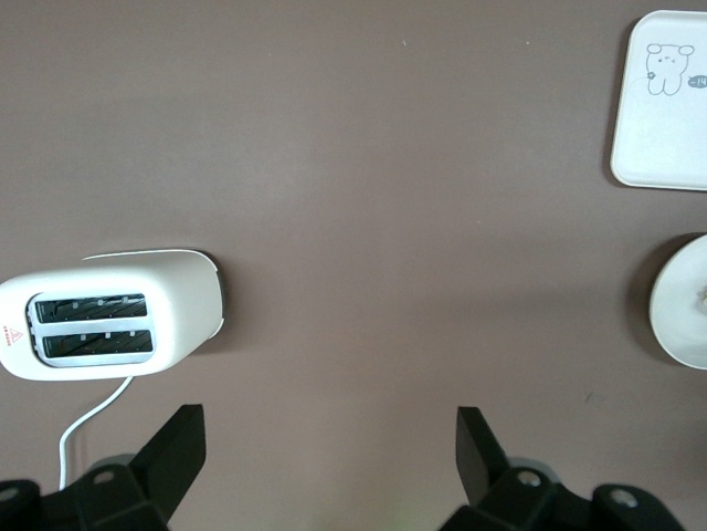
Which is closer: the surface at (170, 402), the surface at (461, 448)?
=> surface at (461, 448)
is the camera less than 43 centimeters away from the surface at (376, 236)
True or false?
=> false
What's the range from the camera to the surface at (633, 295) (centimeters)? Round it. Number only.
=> 61
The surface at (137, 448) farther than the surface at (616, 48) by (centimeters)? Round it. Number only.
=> 11
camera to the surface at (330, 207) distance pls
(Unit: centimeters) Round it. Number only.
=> 61
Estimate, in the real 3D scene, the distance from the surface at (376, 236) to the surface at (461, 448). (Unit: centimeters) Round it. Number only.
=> 48
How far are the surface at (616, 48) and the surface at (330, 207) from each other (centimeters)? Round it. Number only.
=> 44
